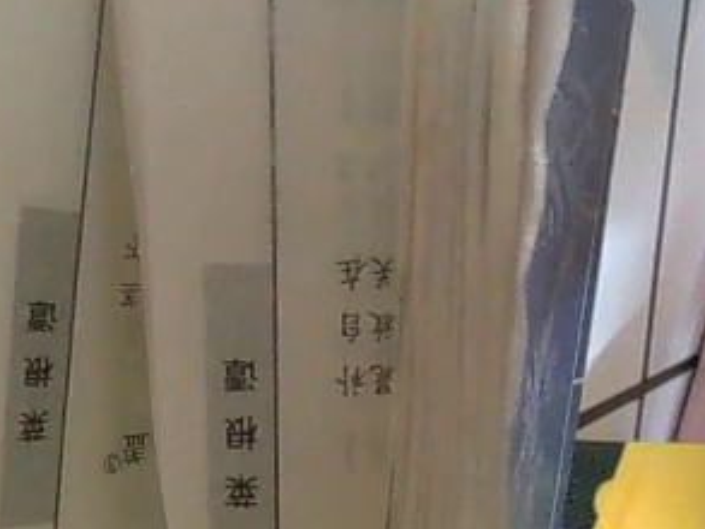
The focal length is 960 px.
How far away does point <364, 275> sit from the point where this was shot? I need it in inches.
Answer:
3.2 in
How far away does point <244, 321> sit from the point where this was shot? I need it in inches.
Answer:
3.3 in
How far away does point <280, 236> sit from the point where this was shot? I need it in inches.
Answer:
3.2 in
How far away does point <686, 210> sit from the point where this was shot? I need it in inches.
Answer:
9.7 in
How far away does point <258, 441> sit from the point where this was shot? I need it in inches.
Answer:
3.3 in
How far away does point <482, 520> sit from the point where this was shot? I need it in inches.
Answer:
2.9 in
